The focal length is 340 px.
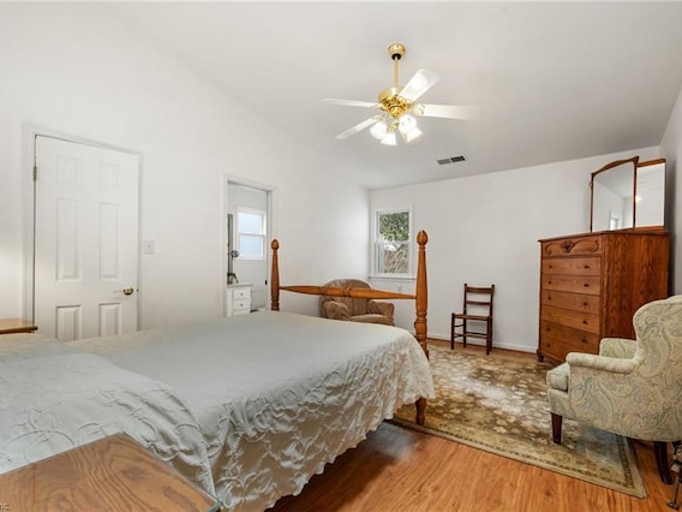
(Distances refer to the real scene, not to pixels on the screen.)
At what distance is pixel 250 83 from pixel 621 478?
4.28 meters

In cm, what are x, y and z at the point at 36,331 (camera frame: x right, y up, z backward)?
(-216, -54, -249)

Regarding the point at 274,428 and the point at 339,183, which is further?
the point at 339,183

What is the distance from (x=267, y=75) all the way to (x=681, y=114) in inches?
146

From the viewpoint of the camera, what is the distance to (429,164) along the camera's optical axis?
477cm

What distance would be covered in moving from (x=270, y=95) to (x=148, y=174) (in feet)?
4.95

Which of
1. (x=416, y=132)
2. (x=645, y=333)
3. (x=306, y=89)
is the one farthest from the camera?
(x=306, y=89)

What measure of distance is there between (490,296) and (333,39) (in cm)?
377

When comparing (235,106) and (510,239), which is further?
(510,239)

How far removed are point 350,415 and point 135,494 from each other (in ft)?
4.32

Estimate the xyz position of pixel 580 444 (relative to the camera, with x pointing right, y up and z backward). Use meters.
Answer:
(1.60, -1.25, -2.21)

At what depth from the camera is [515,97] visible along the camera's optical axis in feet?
10.3

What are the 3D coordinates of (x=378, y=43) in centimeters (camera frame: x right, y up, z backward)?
(31, 170, -272)

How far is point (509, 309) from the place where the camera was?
4.63m

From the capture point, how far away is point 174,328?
2425 mm

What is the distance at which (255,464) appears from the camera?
1281 millimetres

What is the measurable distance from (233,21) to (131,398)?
2964 millimetres

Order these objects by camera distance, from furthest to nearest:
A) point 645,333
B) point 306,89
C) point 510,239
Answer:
1. point 510,239
2. point 306,89
3. point 645,333

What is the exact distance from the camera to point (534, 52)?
2588mm

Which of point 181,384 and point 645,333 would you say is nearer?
point 181,384

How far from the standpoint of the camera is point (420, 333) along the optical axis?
101 inches

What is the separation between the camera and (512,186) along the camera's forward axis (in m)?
4.64

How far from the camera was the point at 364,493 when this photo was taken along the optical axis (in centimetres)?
180
